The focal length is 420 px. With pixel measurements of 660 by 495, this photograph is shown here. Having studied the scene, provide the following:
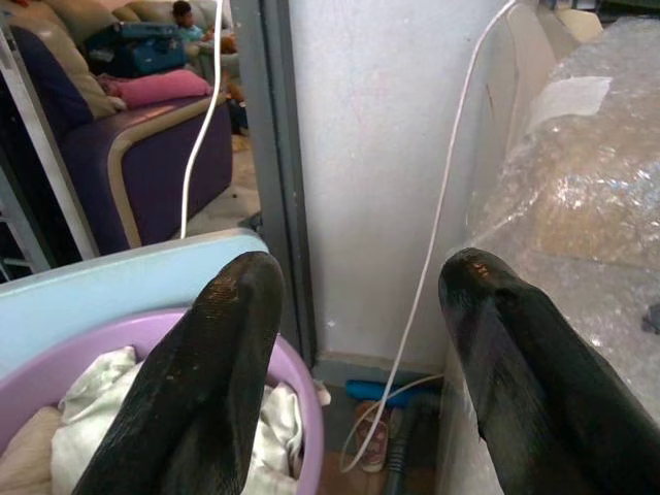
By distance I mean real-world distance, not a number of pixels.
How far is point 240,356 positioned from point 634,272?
0.667 ft

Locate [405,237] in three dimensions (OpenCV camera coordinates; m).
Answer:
(0.152, -0.017, 0.863)

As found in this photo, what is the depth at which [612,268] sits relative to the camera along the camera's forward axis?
199 millimetres

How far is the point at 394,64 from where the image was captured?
706 millimetres

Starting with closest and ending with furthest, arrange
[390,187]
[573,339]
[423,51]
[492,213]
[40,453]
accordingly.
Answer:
[573,339], [492,213], [40,453], [423,51], [390,187]

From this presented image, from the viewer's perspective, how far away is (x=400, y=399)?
3.111ft

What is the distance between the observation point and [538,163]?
22.0cm

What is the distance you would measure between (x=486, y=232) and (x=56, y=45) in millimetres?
1513

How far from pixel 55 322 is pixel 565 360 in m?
0.526

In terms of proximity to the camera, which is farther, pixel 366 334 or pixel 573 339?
pixel 366 334

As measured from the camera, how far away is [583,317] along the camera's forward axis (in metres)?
0.212

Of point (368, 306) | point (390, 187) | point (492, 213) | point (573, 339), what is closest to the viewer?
point (573, 339)

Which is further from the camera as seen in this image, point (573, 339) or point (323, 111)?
point (323, 111)

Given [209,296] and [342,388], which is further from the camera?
[342,388]

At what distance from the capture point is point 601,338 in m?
0.212

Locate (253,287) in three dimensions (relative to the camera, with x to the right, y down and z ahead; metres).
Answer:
(-0.015, 0.008, 0.081)

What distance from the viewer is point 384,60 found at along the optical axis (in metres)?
0.707

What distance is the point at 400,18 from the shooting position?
668 millimetres

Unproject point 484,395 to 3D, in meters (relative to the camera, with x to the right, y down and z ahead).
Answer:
(0.029, 0.029, 0.080)

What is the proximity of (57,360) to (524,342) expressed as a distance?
497 mm

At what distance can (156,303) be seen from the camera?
1.634 feet

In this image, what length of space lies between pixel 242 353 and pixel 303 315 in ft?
3.005

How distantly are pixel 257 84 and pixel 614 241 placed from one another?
64.3 centimetres
